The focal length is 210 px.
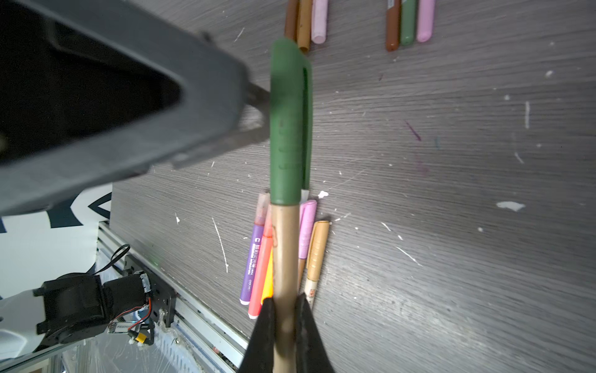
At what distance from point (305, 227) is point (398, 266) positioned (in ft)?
0.287

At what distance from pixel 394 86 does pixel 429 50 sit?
3.3cm

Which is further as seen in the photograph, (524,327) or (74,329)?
(74,329)

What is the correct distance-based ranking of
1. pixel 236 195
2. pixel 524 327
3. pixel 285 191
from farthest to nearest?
pixel 236 195
pixel 524 327
pixel 285 191

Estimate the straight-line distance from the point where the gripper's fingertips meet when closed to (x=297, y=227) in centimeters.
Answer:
3.8

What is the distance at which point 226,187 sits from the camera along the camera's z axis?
300 millimetres

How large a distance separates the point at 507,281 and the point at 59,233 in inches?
32.90

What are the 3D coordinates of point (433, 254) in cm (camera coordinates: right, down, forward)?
(11.7, 4.9, 16.4)

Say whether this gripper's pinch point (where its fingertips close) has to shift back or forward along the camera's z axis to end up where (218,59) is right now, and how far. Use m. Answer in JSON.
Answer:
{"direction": "back", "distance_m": 0.046}

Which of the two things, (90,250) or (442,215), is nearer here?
(442,215)

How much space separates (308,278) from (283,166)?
0.165 metres

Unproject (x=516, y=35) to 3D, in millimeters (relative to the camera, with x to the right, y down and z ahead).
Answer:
(157, -97, 141)

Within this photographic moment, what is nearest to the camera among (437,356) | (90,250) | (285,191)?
(285,191)

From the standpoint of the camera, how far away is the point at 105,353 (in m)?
0.542

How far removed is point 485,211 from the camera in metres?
0.148

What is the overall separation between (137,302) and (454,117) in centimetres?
51.8

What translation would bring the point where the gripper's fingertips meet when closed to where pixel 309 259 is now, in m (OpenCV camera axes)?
(0.025, 0.017, 0.117)

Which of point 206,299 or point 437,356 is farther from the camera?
point 206,299

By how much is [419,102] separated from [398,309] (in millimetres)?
163

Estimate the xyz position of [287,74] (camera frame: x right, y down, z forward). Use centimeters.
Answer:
(0.1, -3.7, 7.3)

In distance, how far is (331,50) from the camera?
215 millimetres

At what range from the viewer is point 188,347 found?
1.097 feet

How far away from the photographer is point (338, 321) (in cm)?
20.5

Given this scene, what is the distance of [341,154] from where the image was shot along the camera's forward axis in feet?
0.678

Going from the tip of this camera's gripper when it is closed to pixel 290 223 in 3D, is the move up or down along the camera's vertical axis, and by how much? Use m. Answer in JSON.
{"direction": "up", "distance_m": 0.038}

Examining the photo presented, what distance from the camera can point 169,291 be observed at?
366 millimetres

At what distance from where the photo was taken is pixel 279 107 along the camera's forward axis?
0.074 m
